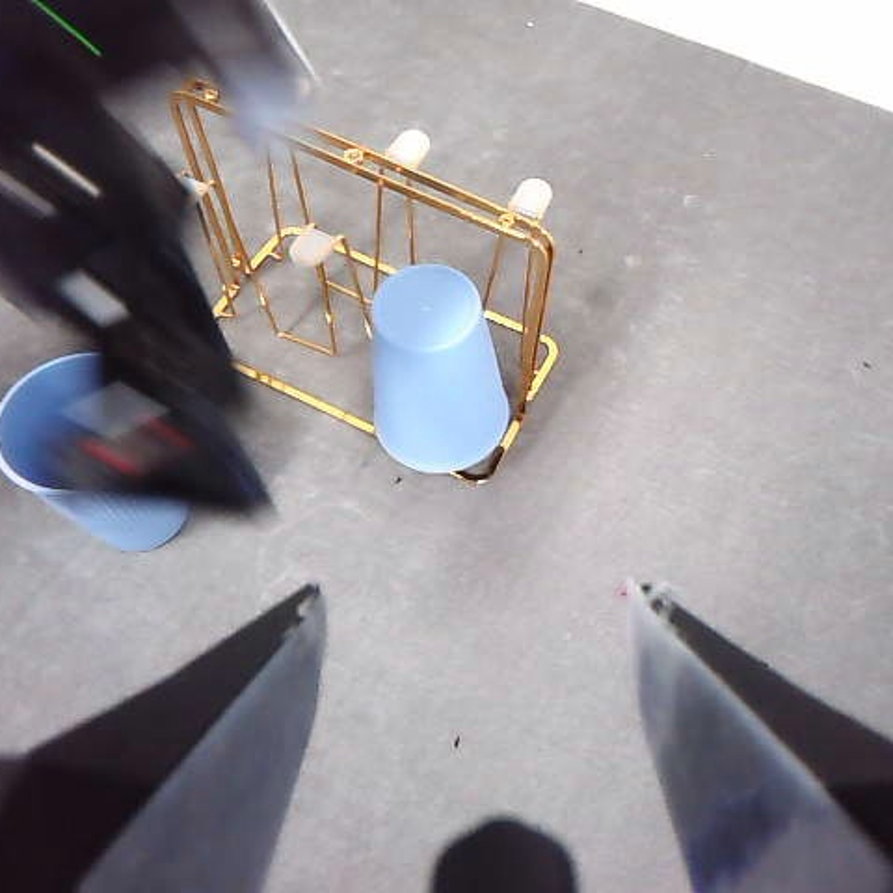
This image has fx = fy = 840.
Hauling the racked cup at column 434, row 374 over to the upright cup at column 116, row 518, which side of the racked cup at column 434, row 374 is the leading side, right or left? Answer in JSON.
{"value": "left"}
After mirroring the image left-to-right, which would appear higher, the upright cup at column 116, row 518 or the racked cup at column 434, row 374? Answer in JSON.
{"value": "the racked cup"}
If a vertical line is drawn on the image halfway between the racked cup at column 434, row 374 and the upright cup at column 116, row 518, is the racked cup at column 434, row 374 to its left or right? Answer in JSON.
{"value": "right"}
